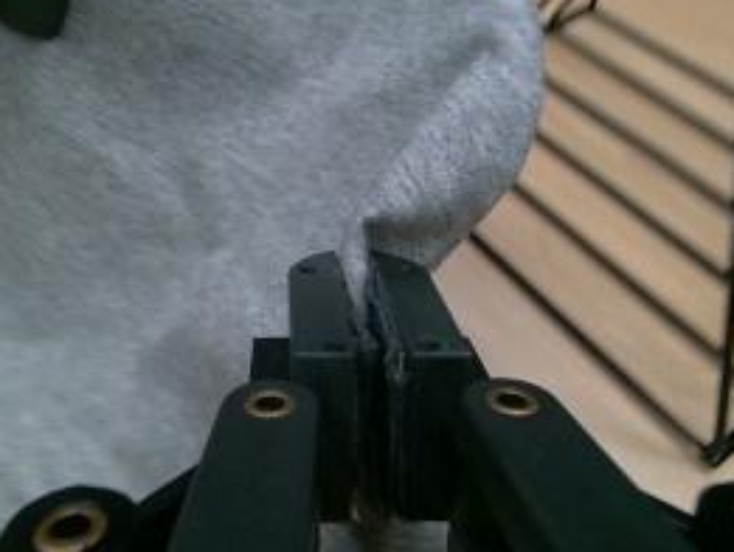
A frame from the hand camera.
**Is the point at (597, 280) set back farther from the camera than the point at (232, 252)?**
Yes.

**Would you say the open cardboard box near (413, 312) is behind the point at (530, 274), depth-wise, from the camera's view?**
I can't spot any open cardboard box.

**Where in the image do you see the cloth, and how far from the camera (in cm)?**
(170, 190), 18 centimeters

